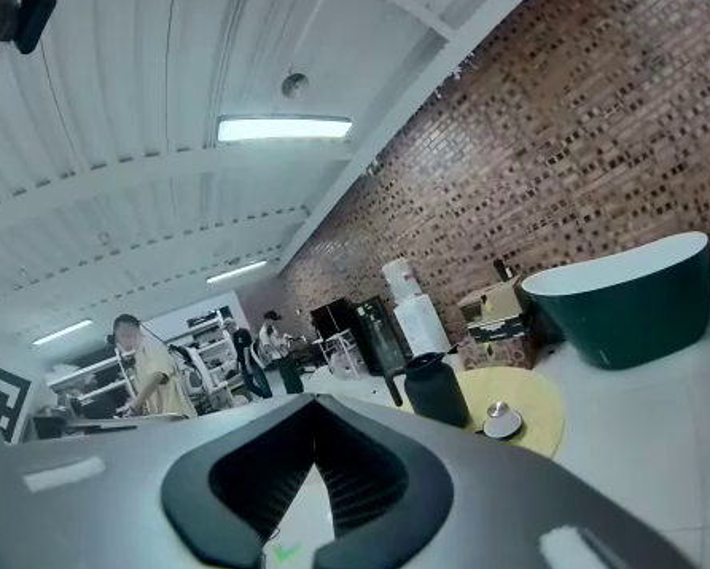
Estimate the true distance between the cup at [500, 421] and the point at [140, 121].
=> 245.0 cm
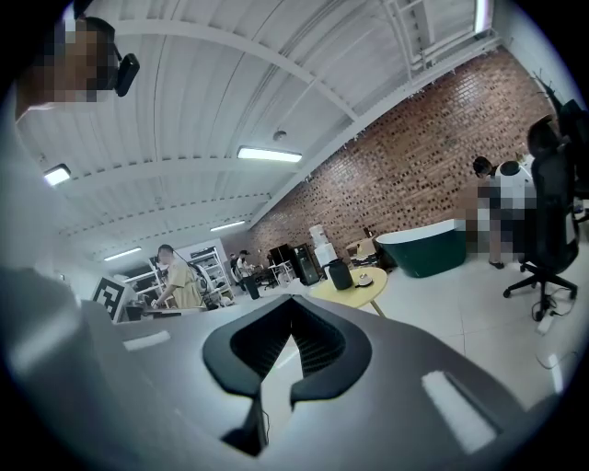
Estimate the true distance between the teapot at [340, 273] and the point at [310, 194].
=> 259.2 cm
